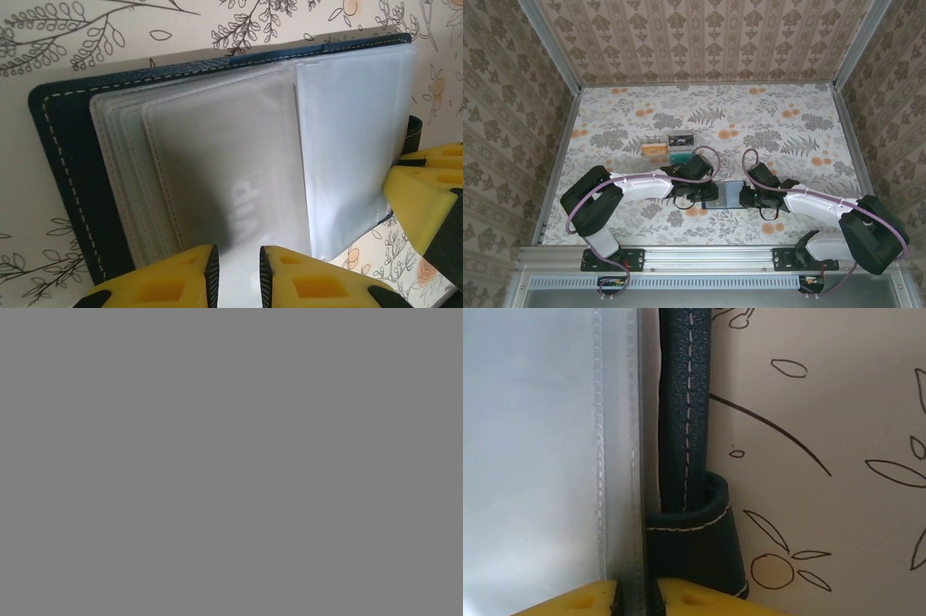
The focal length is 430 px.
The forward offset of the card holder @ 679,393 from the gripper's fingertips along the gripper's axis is 9 mm.
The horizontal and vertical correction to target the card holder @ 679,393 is 8 mm right and 44 mm up.
